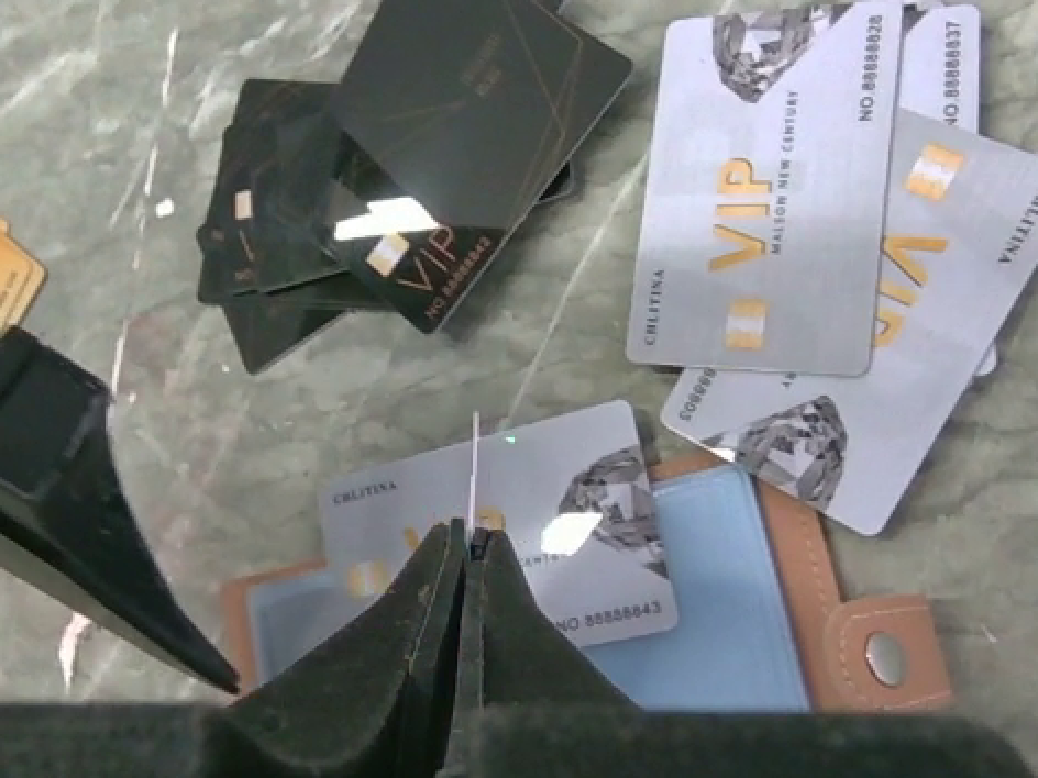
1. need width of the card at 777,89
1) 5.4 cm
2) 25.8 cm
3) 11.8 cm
1
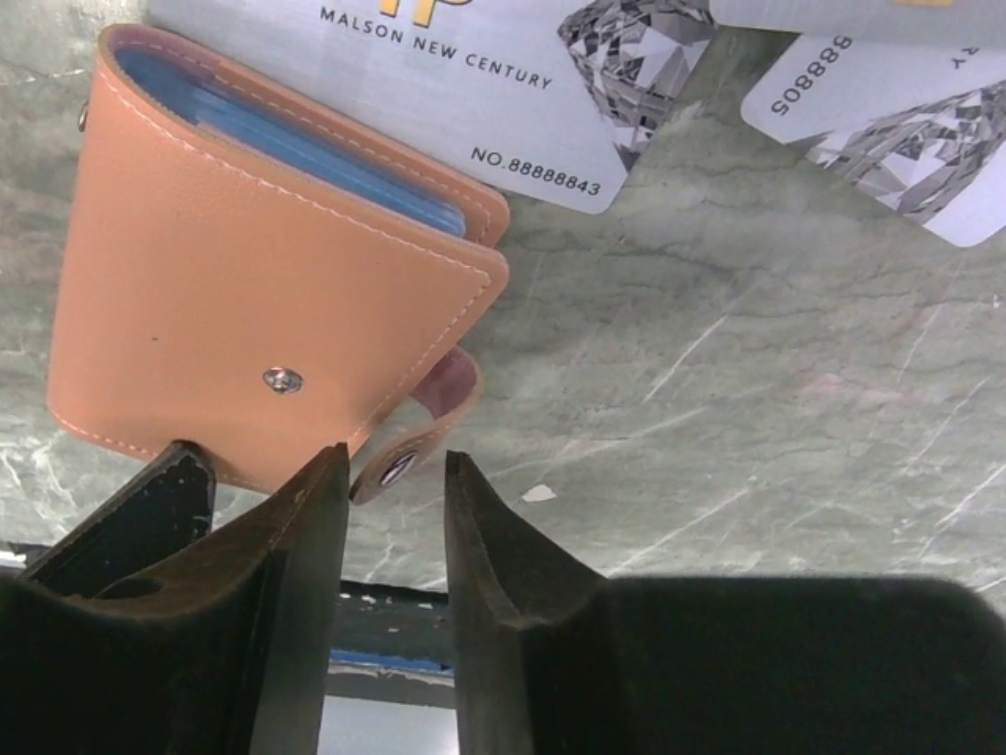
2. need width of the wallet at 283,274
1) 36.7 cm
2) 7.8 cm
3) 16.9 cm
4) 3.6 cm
2
